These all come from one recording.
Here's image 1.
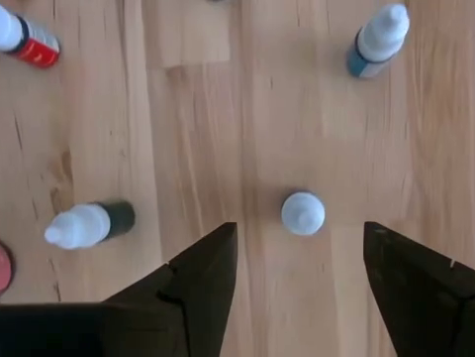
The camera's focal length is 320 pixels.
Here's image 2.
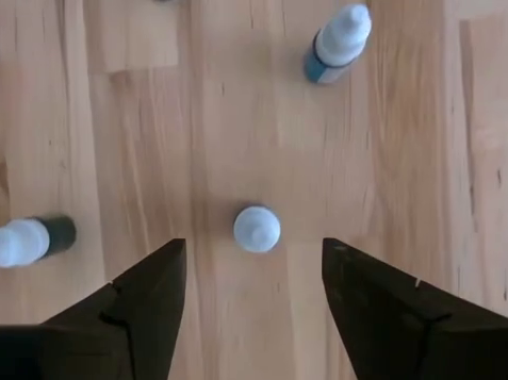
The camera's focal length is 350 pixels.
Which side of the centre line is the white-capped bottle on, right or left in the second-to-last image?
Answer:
right
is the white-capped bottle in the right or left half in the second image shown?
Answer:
right
